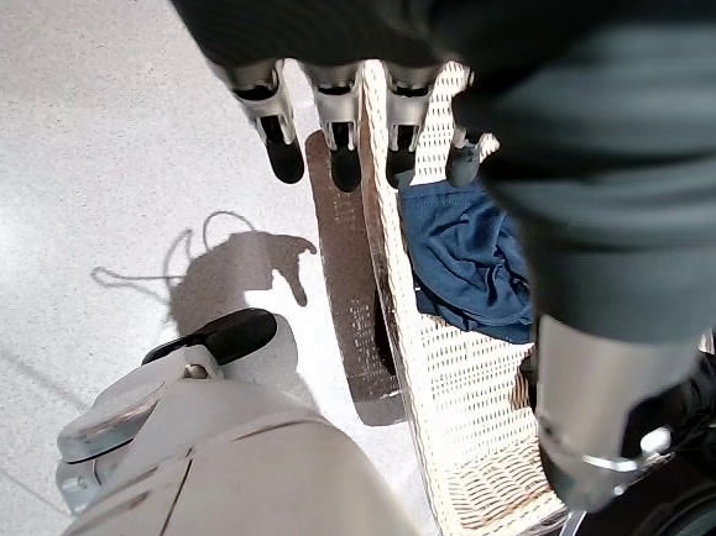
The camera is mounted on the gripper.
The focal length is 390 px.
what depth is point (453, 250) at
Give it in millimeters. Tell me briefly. About 396 mm.
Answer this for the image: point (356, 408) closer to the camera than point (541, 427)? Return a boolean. false
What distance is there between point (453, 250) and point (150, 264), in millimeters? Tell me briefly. roughly 431 mm
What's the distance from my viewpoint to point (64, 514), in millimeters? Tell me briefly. Approximately 523 mm.
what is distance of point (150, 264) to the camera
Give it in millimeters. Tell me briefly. 561 mm from the camera.
